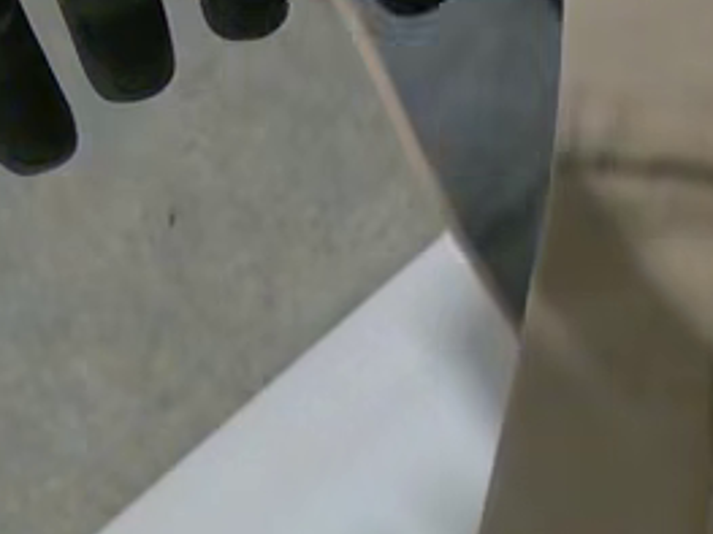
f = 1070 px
Prompt: Depth-wise, which is further back, the spot at <134, 212> or the spot at <264, 489>?
Response: The spot at <134, 212>.

Prompt: Please determine how far apart the spot at <101, 364> and the spot at <142, 115> are.
Response: About 126 millimeters.

Prompt: Report the depth value at the spot at <115, 402>.
Response: About 556 millimeters.

Prompt: Checking: how far is the spot at <115, 402> from the spot at <408, 359>?
Response: About 179 millimeters.

Prompt: What is the depth value of the spot at <101, 364>?
Response: About 552 millimeters.

Prompt: Determine the distance from the spot at <408, 367> to the spot at <264, 489>.
Response: About 79 millimeters.

